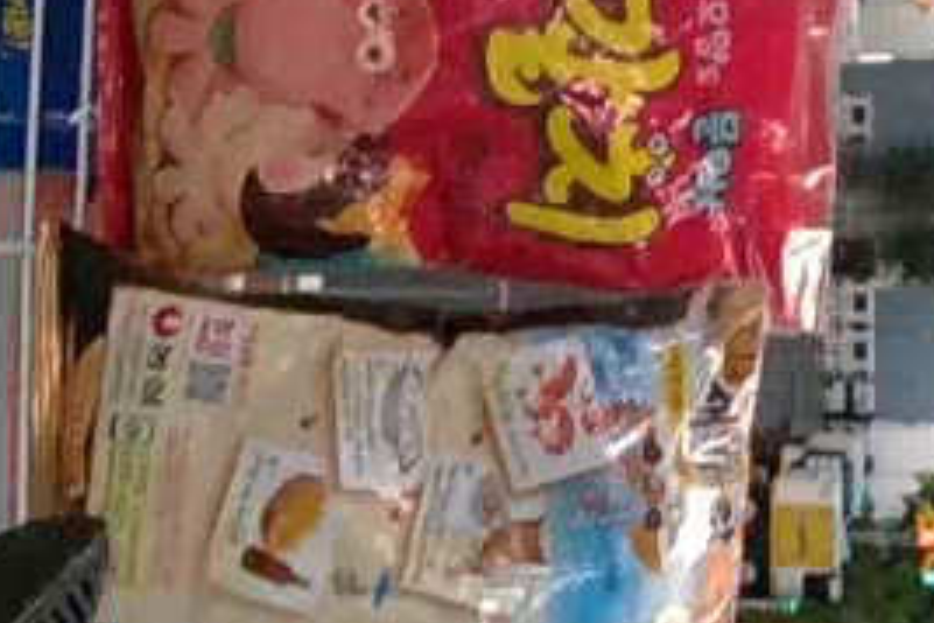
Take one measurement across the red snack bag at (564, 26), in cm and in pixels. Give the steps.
Physical span ≈ 21.1 cm
Opposite edges: (110, 22), (831, 29)
Span in the image = √((831 − 110)² + (29 − 22)²) = 721 px
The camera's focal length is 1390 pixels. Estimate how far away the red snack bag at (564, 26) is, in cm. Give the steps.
Depth = focal length × physical span / span in the image = 1390 × 21.1 / 721 = 40.7 cm
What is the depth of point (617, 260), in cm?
40.3
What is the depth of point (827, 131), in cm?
42.8
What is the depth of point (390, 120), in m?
0.39
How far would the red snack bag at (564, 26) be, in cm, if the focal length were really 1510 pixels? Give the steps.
Depth = focal length × physical span / span in the image = 1510 × 21.1 / 721 = 44.2 cm
